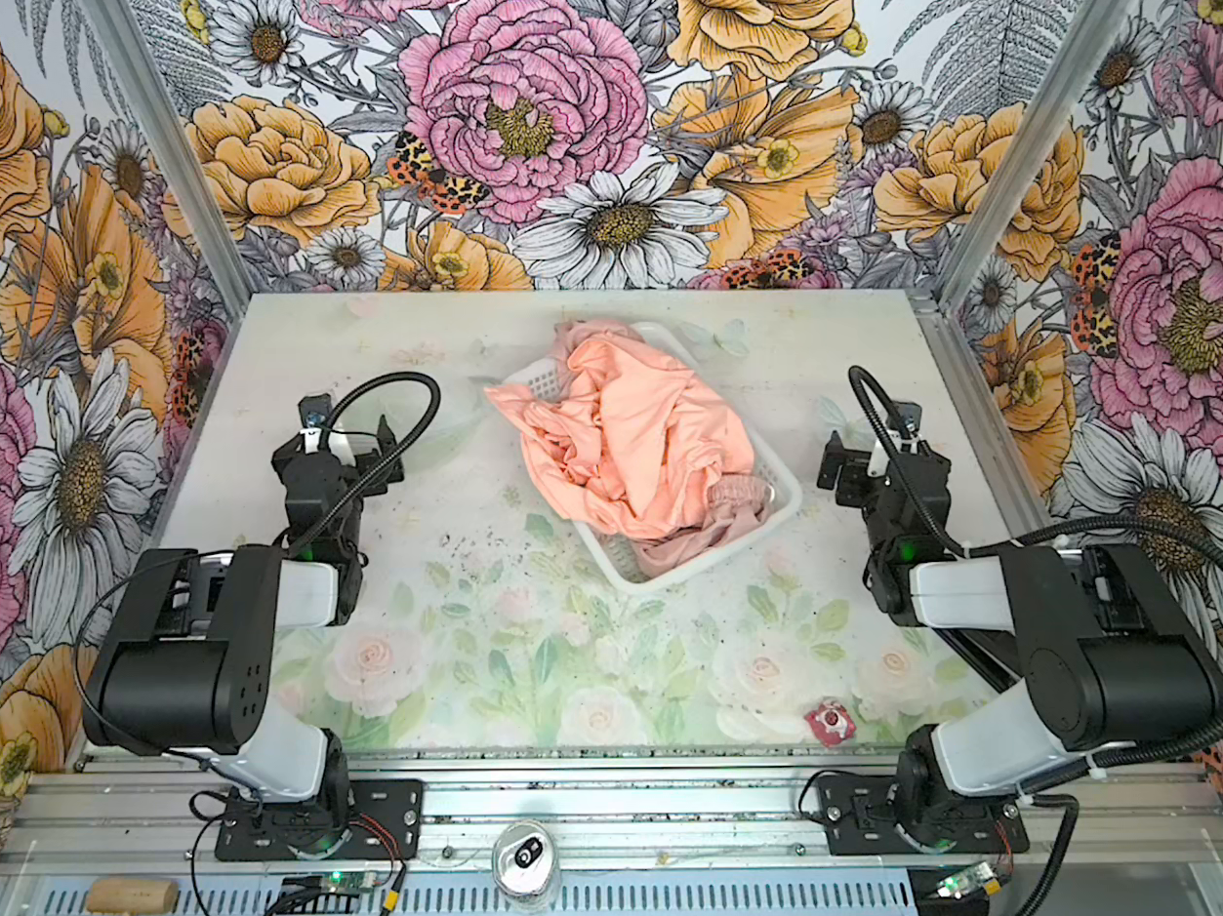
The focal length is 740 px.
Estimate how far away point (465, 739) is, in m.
0.805
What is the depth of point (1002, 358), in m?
1.143
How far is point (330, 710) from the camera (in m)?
0.825
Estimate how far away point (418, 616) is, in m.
0.893
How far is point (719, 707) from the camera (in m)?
0.834
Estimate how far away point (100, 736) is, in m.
0.451
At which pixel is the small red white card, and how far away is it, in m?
(831, 723), 0.764 m
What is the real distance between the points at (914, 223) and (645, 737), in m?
0.866
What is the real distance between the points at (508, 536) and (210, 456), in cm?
45.0
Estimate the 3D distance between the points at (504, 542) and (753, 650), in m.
0.329
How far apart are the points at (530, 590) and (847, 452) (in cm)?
41.7
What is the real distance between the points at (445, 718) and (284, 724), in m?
0.266
